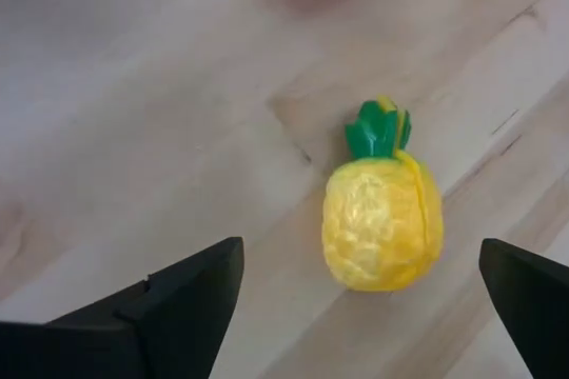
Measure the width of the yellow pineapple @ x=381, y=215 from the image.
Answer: Just about 4.5 cm.
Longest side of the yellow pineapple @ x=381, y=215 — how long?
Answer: close to 7.9 cm
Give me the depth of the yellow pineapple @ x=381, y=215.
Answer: The yellow pineapple @ x=381, y=215 sits about 11.8 cm away.
